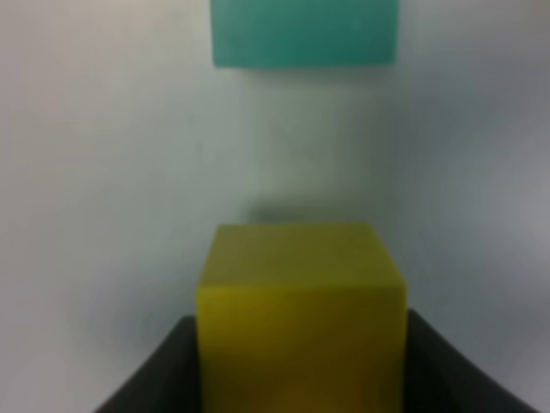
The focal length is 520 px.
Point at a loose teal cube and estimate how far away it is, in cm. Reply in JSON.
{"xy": [306, 33], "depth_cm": 13.8}
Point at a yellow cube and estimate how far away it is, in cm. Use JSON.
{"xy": [300, 274], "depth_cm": 10.9}
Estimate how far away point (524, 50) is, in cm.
15.3
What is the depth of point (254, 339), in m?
0.105
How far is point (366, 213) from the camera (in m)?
0.165
